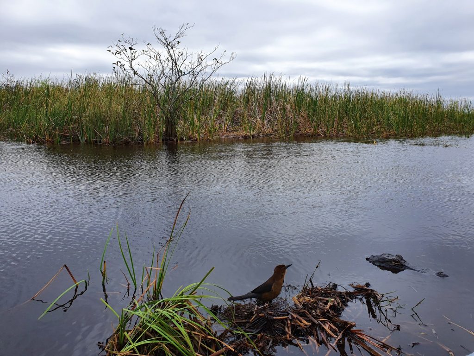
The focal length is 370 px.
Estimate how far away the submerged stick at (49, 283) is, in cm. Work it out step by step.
Edges: (66, 264), (30, 300)
Physical size ≈ 30.8 cm
Size in the image = √((66 − 30)² + (300 − 264)²) = 51 px
Depth = focal length × physical size ÷ size in the image = 370 × 30.8 ÷ 51 = 223.5 cm
